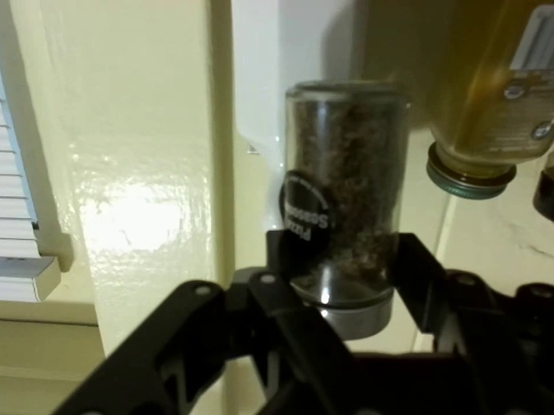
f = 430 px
Query: I need the length of the black label at <305, 205>. Give it in centimetres. Reply in plain English.
Result: Looks like 2.8cm.
Query: The black label at <305, 205> is how far from the camera? Give it in centimetres. Reply in plain English.
Result: About 14.0cm from the camera.
